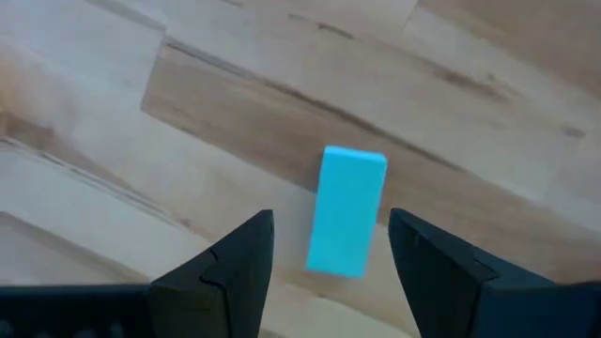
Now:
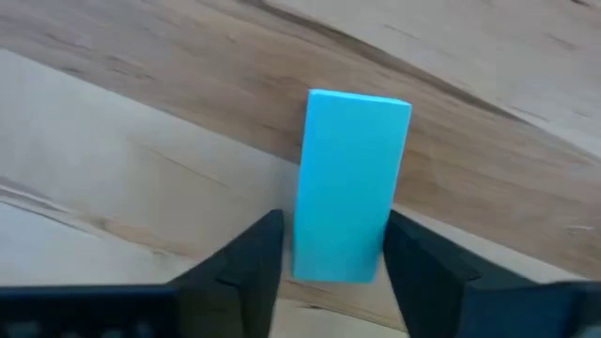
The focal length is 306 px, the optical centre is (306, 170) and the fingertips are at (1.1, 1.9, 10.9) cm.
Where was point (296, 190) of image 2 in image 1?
[313, 210]
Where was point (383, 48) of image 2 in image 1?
[373, 122]
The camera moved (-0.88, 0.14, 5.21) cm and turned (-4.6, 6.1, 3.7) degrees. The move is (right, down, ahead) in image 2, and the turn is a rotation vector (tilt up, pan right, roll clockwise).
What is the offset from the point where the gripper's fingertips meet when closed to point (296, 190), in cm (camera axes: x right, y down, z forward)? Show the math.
In image 1: (313, 210)
Lens distortion: small
With the camera's turn undone = (313, 210) rotated by (4.6, -6.1, -3.7) degrees = (282, 186)
Disparity in x = 282 - 296 = -14 px
Pixels from centre = 282 - 306 = -24 px
Depth = (focal length * move right - pixels from centre * move ahead) / disparity = (306 * (-0.88) - (-24) * 5.21) / (-14) = (-269.28 - (-125.04)) / (-14) = -144.24 / (-14) = 10.3 cm
Right of the camera = (x - centre x) * depth / focal length = (296 - 306) * 10.3 / 306 = -0.3 cm
Down from the camera = (y - centre y) * depth / focal length = (190 - 170) * 10.3 / 306 = 0.7 cm
From the fingertips = (right, down, depth) - fingertips = (-0.3, 0.7, 10.3) - (1.1, 1.9, 10.9) = (-1.4, -1.2, -0.6) cm
Would closing now pinch that exact spot? maybe
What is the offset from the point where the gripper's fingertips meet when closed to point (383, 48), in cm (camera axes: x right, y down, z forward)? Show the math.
In image 1: (373, 122)
Lens distortion: small
With the camera's turn undone = (373, 122) rotated by (4.6, -6.1, -3.7) degrees = (336, 94)
Disparity in x = 336 - 383 = -47 px
Pixels from centre = 336 - 306 = 30 px
Depth = (focal length * move right - pixels from centre * move ahead) / disparity = (306 * (-0.88) - 30 * 5.21) / (-47) = (-269.28 - 156.3) / (-47) = -425.58 / (-47) = 9.1 cm
Right of the camera = (x - centre x) * depth / focal length = (383 - 306) * 9.1 / 306 = 2.3 cm
Down from the camera = (y - centre y) * depth / focal length = (48 - 170) * 9.1 / 306 = -3.6 cm
From the fingertips = (right, down, depth) - fingertips = (2.3, -3.6, 9.1) - (1.1, 1.9, 10.9) = (1.2, -5.5, -1.8) cm
Would closing now pinch that exact spot? no
